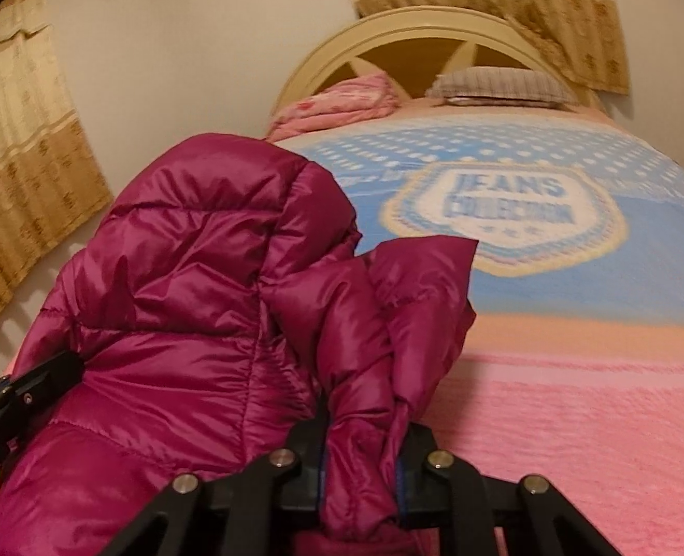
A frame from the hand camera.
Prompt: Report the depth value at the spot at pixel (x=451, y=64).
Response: 126.5 centimeters

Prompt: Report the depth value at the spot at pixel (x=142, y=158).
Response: 153.7 centimeters

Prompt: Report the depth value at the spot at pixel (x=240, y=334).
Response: 12.4 centimeters

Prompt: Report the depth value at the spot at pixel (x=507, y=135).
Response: 63.0 centimeters

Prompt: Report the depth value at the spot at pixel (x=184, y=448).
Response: 9.4 centimeters

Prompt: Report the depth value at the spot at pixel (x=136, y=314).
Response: 12.2 centimeters

